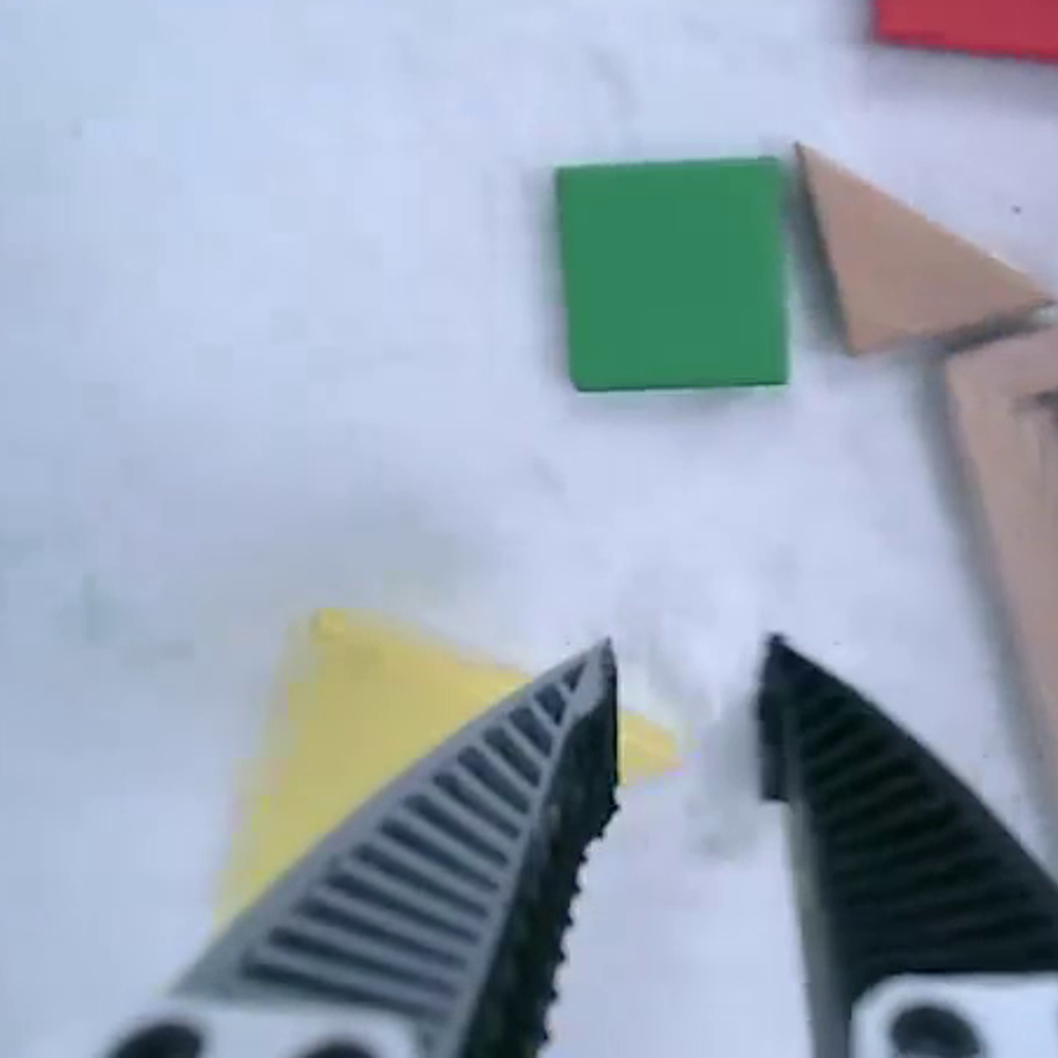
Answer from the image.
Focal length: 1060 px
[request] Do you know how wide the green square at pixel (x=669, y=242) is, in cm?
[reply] 3.5cm
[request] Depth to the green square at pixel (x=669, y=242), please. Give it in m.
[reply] 0.169m
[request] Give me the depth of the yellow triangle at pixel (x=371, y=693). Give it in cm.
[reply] 19.1cm
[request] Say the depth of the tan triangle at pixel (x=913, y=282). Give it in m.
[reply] 0.167m
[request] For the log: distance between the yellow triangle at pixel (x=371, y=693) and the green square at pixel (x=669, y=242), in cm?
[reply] 9.6cm
